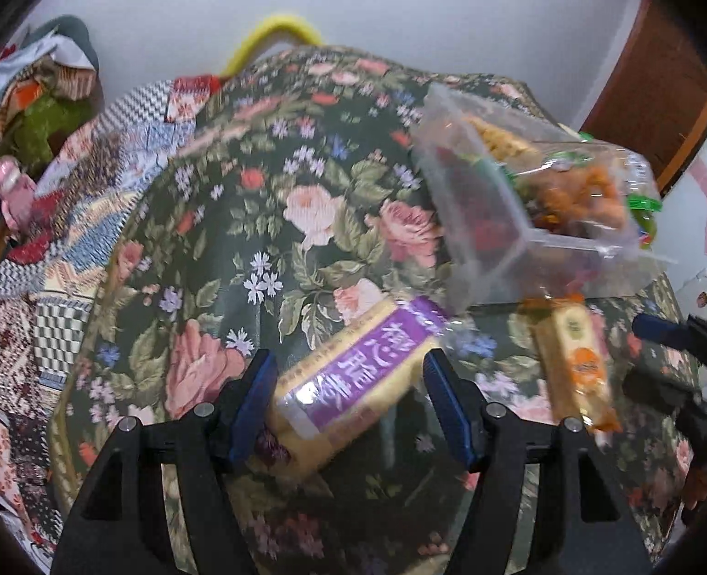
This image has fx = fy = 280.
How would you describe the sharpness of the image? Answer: Somewhat soft and slightly blurry
Report the depth value at pixel 267,91. Tell me briefly. Answer: Somewhere near 10.8 inches.
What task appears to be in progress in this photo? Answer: Apparently picking up a packaged item
Pixel 247,508 vs pixel 566,135, which is nearer the lens? Tell me briefly. Answer: Pixel 247,508 is nearer.
Is it the case that the spot at 268,241 lies farther from the camera than the purple label at 351,389? Write 1 for yes and 0 for no. Answer: 1
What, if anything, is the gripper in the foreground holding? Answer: Nothing appears to be firmly held; a package lies between its open fingers
